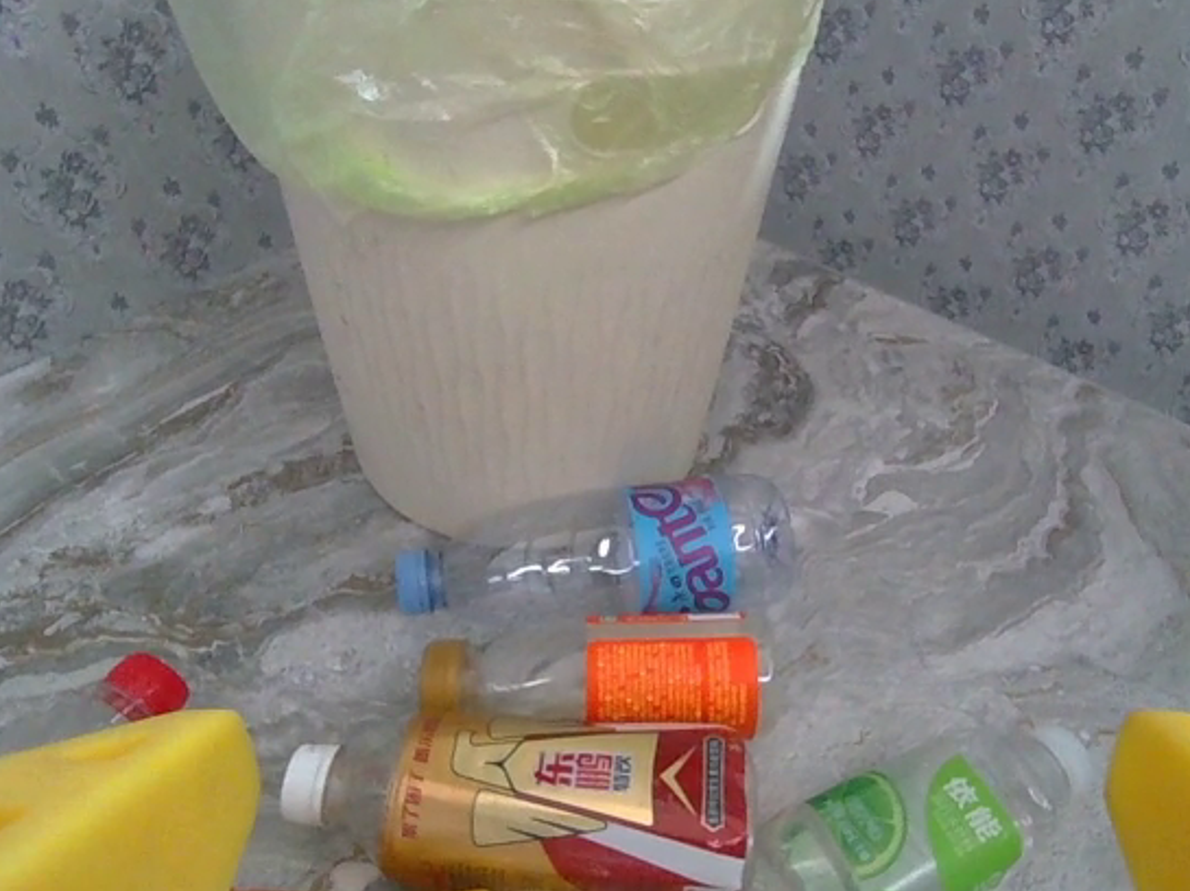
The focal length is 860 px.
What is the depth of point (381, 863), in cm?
31.9
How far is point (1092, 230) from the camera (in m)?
0.683
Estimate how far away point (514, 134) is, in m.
0.295
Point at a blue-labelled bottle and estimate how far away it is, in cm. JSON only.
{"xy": [697, 544], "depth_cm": 41.7}
